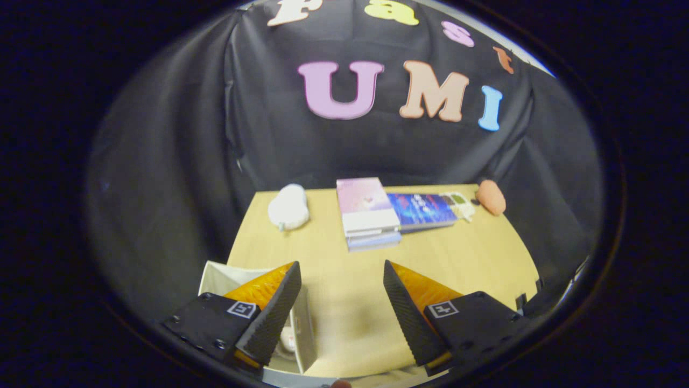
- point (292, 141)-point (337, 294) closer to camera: point (337, 294)
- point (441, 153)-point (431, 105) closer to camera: point (431, 105)
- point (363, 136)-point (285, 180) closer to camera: point (363, 136)
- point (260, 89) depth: 20 inches
